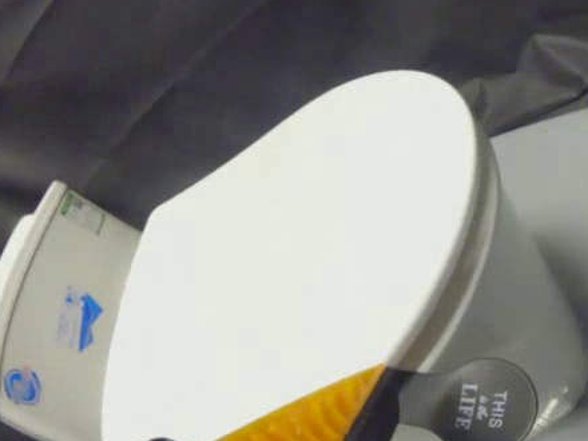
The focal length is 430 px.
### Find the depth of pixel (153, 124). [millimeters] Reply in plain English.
Pixel (153, 124) lies at roughly 1061 mm from the camera.

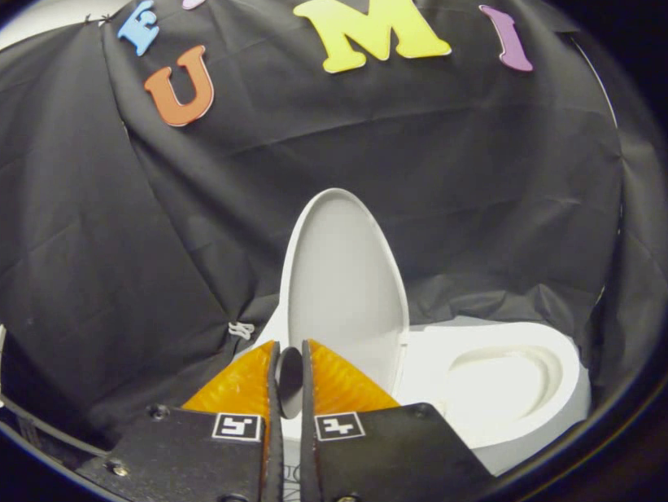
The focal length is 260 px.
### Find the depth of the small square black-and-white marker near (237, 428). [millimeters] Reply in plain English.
The small square black-and-white marker near (237, 428) lies at roughly 59 mm from the camera.

